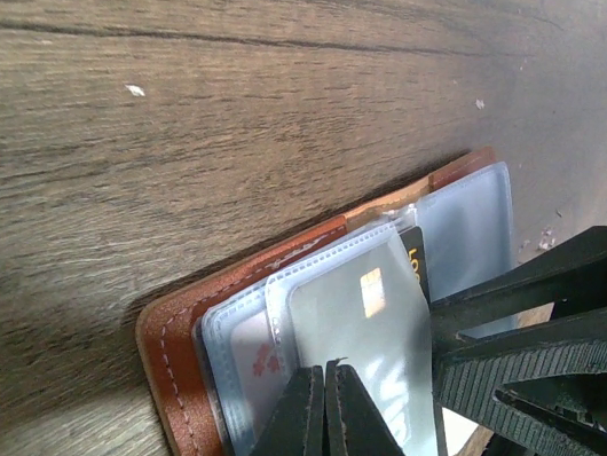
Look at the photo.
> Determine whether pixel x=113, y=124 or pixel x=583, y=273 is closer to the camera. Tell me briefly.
pixel x=113, y=124
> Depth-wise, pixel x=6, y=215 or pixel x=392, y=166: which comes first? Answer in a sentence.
Pixel x=6, y=215 is nearer the lens.
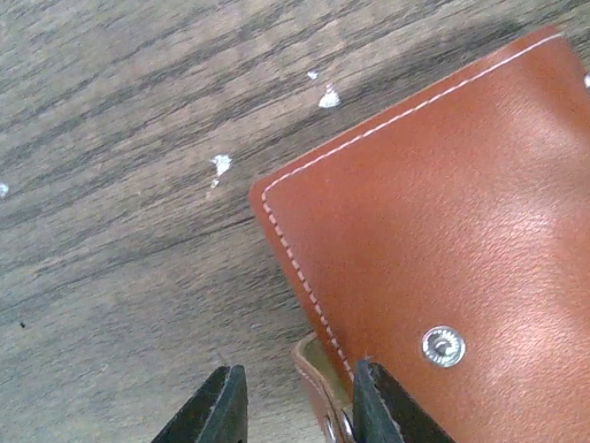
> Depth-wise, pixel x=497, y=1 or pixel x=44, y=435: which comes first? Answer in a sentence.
Pixel x=497, y=1 is nearer the lens.
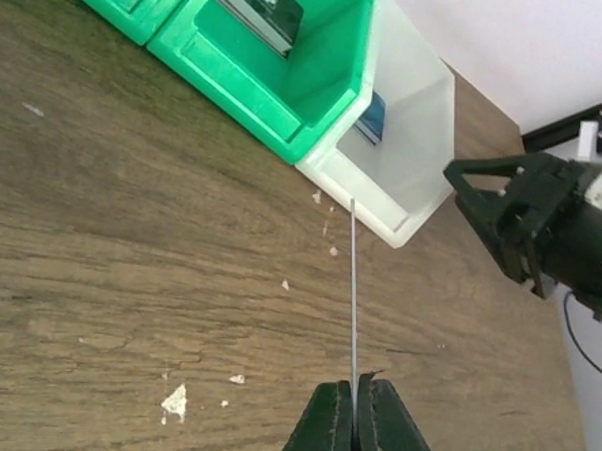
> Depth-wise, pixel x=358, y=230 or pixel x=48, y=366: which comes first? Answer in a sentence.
Pixel x=48, y=366 is nearer the lens.
